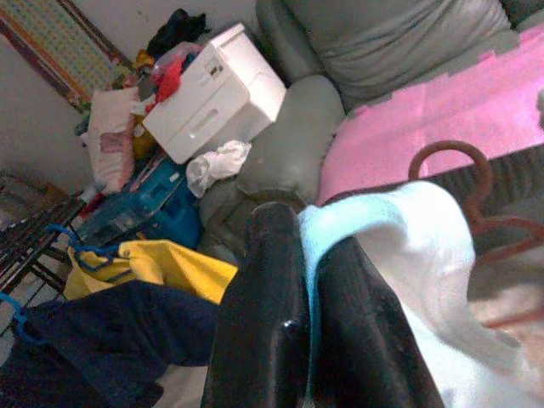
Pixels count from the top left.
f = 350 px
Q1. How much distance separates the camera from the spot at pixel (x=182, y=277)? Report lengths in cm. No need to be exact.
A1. About 72 centimeters

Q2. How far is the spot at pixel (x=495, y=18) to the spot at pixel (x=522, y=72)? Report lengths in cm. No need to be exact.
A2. About 35 centimeters

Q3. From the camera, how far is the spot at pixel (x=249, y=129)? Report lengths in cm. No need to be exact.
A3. About 109 centimeters

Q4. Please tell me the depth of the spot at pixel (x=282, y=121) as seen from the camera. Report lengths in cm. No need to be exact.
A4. About 108 centimeters

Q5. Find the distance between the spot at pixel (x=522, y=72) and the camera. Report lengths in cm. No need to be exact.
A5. About 71 centimeters

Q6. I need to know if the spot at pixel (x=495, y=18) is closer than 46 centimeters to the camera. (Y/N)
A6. N

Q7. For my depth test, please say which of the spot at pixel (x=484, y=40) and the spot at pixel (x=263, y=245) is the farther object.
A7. The spot at pixel (x=484, y=40)

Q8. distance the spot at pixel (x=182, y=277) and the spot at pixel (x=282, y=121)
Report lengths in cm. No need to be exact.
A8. About 59 centimeters

